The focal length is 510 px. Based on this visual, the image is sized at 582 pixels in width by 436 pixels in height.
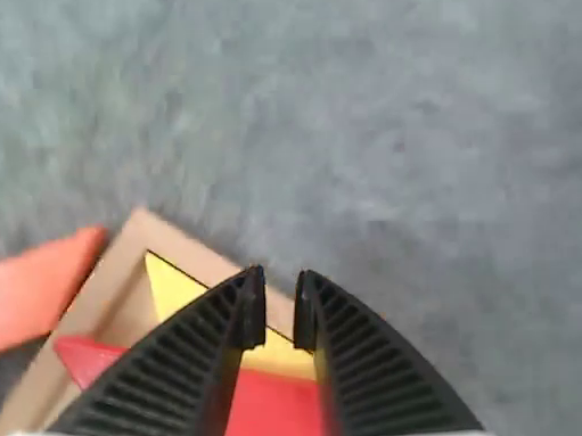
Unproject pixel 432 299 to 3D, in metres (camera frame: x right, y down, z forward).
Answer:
(0.045, 0.026, 0.165)

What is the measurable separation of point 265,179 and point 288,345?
5.3cm

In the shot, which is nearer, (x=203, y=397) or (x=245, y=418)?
(x=203, y=397)

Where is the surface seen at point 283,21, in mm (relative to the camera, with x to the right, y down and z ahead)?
(-3, -67, 173)

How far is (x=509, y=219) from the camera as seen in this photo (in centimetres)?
16.7

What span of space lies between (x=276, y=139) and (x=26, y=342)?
0.328 ft

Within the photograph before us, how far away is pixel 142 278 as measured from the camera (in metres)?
0.162

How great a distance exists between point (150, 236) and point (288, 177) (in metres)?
0.047

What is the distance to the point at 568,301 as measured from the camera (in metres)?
0.165

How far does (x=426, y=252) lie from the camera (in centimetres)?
16.6

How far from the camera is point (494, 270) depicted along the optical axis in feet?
0.543

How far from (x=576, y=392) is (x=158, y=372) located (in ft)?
0.447

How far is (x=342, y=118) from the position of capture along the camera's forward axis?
0.558 feet

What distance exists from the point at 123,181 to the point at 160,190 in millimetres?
12

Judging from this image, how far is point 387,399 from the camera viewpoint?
0.087m

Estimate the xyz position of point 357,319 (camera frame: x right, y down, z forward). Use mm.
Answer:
(14, 21, 108)

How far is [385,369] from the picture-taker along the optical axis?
0.308 ft

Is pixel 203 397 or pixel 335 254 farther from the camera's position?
pixel 335 254

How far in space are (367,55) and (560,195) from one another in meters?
0.080

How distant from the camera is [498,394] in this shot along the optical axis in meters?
0.162

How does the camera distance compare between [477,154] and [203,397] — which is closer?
[203,397]
